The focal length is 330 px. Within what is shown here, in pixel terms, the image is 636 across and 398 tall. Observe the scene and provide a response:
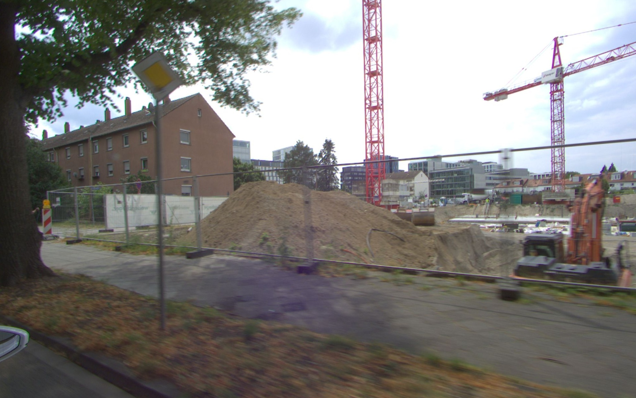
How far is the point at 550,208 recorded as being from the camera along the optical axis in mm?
71667

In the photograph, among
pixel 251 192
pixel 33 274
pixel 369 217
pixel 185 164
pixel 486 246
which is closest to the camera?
pixel 33 274

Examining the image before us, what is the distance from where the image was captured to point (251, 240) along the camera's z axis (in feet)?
42.1

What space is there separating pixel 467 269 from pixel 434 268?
4.84 metres

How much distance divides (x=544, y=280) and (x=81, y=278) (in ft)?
38.7

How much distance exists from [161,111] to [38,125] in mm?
4959

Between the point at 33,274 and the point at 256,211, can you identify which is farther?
the point at 256,211

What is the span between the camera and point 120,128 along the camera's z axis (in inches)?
1392

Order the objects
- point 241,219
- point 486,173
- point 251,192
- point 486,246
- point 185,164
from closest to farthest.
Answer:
point 486,173
point 241,219
point 251,192
point 486,246
point 185,164

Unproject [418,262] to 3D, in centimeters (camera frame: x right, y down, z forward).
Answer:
(488, 293, 1578)

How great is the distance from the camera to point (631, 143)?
3.90 m

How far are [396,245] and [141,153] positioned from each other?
94.4ft

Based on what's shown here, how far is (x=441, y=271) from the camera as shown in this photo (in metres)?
14.4

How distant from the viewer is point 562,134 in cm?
7223

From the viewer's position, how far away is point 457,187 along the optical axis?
16.4 ft

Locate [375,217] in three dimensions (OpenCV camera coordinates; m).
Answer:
(3.35, 1.01, 18.80)

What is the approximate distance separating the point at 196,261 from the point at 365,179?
38453 mm

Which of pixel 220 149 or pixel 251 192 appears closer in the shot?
pixel 251 192

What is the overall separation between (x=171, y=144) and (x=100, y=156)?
1209cm

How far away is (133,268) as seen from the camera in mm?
7274

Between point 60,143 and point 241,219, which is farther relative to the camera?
point 60,143

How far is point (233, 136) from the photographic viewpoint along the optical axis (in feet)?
130

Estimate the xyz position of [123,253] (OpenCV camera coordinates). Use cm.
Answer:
(-554, 150, 931)
